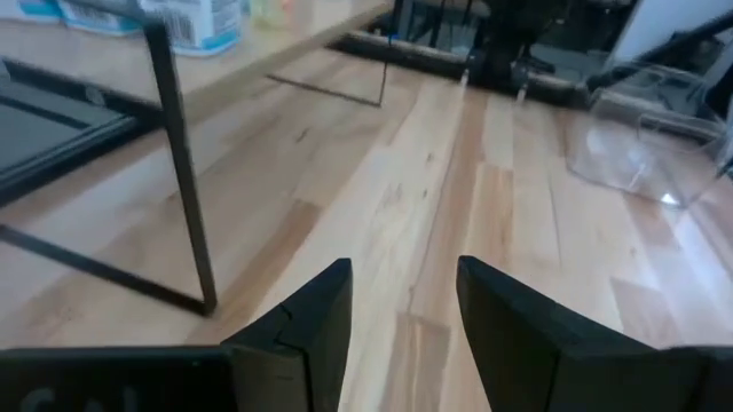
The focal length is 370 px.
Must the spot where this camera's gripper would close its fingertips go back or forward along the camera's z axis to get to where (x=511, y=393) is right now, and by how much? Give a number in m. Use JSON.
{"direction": "back", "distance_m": 0.036}

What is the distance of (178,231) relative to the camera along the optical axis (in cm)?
29.9

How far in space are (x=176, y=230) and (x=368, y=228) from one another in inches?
6.29

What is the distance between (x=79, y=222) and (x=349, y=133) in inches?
11.62

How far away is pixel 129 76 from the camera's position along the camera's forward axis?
17.3 centimetres

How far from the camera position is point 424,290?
0.951 feet

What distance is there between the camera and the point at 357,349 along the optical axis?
24.2 cm

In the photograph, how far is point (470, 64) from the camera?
695mm

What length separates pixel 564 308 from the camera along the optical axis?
0.235 ft

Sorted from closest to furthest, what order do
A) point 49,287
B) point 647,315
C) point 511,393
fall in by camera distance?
1. point 511,393
2. point 49,287
3. point 647,315

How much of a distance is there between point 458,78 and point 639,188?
1.222ft

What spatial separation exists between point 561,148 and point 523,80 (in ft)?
0.661

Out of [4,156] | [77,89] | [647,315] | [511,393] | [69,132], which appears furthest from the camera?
[69,132]

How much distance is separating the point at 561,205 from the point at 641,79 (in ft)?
1.262

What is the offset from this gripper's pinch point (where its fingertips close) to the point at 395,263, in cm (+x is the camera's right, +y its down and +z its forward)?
(1.1, 2.5, 19.7)

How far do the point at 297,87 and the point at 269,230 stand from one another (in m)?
0.327

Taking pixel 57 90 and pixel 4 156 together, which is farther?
pixel 4 156

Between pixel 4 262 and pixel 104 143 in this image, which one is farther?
pixel 104 143

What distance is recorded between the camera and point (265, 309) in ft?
0.838

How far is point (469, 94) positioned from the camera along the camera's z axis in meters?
0.658

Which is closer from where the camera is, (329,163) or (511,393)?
(511,393)

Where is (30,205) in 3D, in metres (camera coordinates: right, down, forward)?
(-0.277, -0.004, 0.299)

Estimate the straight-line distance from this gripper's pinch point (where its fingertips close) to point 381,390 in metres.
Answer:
0.145

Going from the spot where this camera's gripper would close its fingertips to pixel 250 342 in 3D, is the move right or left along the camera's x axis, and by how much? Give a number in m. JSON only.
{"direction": "left", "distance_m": 0.029}

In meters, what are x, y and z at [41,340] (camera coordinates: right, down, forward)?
(-0.194, 0.077, 0.217)

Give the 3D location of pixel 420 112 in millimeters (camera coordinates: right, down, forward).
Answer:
(77, -148, 561)

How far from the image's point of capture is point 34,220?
11.33 inches
